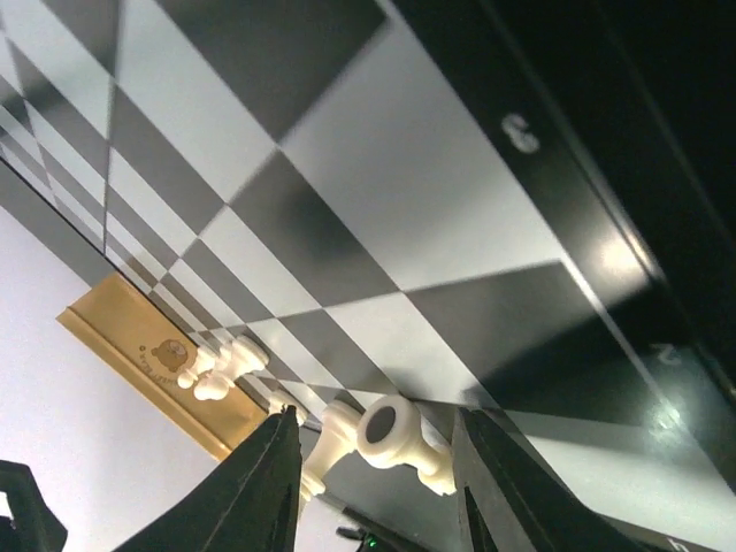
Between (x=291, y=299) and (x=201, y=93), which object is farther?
(x=291, y=299)

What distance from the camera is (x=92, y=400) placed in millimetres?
665

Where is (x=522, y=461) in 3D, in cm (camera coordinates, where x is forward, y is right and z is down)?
(6.7, 2.4, 2.8)

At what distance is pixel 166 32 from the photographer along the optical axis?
0.07 m

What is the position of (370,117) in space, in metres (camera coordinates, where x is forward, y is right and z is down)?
(0.055, 0.001, -0.019)

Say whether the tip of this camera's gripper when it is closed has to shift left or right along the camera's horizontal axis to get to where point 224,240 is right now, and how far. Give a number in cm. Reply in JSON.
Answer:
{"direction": "left", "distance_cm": 3.8}

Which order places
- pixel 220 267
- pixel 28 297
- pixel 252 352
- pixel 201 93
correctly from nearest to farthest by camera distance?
pixel 201 93, pixel 220 267, pixel 252 352, pixel 28 297

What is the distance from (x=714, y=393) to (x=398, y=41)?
0.05 meters

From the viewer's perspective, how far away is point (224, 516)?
0.180 feet

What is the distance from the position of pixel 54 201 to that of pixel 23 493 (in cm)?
14.4

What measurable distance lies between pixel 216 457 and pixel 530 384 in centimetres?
33.1

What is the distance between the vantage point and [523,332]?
6.6 centimetres

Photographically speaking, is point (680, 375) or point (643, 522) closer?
point (680, 375)

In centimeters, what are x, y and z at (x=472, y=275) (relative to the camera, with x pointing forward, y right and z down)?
(6.4, 1.5, 0.0)

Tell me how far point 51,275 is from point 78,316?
413 millimetres

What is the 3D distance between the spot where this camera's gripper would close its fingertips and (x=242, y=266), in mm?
56

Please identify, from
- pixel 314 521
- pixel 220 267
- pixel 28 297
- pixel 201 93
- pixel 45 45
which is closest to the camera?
pixel 201 93

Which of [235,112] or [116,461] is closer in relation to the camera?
[235,112]

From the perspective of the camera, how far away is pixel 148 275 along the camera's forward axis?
0.21 m

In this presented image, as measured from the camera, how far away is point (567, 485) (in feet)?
0.30

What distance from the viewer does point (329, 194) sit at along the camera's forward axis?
71 millimetres

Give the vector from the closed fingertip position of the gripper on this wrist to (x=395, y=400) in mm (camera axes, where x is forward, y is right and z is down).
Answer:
(19, 5, -2)

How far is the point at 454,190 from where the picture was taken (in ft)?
0.18

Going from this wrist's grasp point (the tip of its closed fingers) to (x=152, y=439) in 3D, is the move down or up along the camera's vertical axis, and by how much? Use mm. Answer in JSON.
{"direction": "down", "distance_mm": 216}

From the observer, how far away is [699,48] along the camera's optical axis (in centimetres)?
3.6
